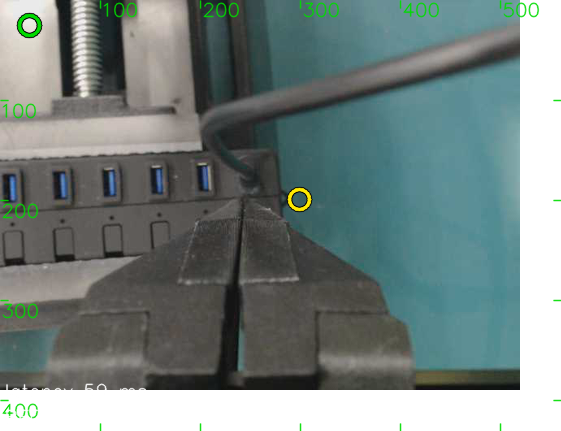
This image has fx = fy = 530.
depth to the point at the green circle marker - 259 millimetres
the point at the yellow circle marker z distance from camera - 297 millimetres
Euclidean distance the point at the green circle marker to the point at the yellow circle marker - 165 millimetres
